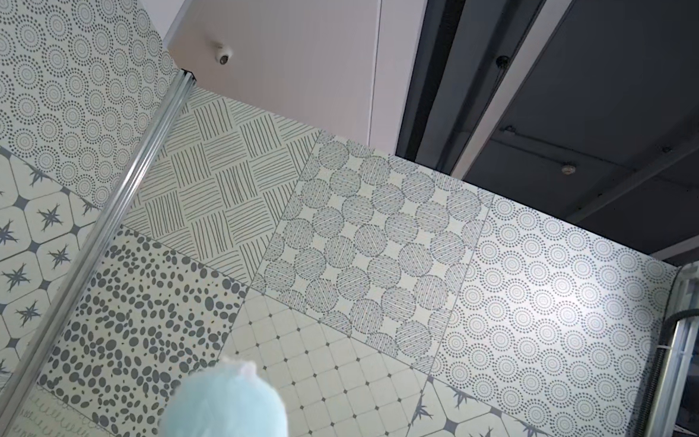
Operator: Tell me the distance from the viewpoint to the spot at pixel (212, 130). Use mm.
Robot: 868 millimetres
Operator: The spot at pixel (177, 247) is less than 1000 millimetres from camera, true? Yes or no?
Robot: yes
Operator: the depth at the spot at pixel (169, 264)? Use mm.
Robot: 767 millimetres
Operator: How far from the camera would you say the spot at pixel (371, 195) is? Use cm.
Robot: 80.8 centimetres
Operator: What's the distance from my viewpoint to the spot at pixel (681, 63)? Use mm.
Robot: 2829 millimetres
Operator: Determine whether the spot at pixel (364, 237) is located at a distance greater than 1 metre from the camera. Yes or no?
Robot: no
